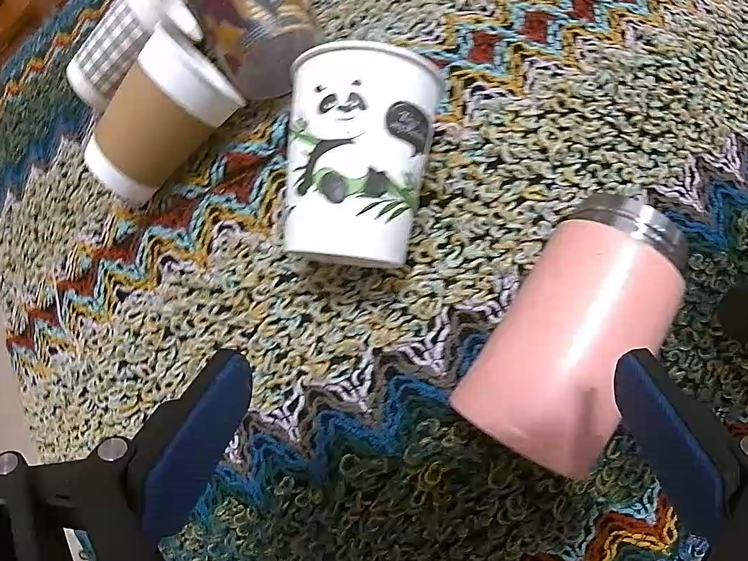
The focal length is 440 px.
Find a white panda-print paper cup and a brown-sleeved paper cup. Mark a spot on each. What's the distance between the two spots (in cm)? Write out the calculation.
White panda-print paper cup: pixel (364, 102), depth ≈ 16.6 cm
Brown-sleeved paper cup: pixel (172, 98), depth ≈ 18.5 cm
Offset in the image plane ≈ 10.2 cm
Depth offset = 18.5 − 16.6 = 1.9 cm
Straight-line distance = √(offset in the image plane² + depth offset²) = √(10.2² + 1.9²) = 10.4 cm
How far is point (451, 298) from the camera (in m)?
0.206
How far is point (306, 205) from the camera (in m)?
0.166
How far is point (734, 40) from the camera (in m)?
0.240
